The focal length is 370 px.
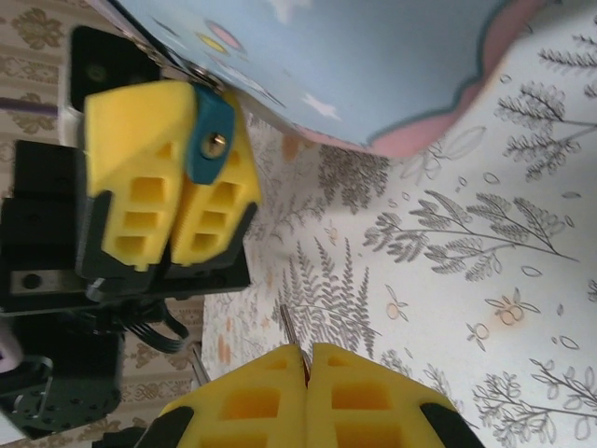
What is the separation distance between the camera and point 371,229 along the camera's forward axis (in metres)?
0.20

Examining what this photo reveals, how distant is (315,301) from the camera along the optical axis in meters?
0.26

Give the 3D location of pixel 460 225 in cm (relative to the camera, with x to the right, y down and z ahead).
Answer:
(6.5, 0.1, 14.9)

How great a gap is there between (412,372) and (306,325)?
114 mm

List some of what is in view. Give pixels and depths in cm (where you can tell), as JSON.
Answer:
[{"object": "padlock", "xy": [211, 140], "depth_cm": 10.6}, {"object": "key", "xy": [290, 327]}, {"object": "tin", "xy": [354, 56]}]

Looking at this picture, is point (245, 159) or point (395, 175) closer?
point (245, 159)

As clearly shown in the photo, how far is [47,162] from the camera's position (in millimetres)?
149

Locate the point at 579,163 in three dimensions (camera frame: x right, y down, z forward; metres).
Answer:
(0.084, -0.018, 0.109)

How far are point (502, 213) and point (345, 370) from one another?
0.301 ft

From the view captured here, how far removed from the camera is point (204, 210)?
0.408 ft

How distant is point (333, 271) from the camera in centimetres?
24.0

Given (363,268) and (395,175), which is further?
(363,268)

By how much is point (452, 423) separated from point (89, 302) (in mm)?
143

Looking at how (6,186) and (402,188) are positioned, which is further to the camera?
(6,186)

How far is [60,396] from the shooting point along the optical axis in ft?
0.70

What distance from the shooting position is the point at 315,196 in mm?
270

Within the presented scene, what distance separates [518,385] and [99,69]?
8.57 inches

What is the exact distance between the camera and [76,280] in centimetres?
14.4
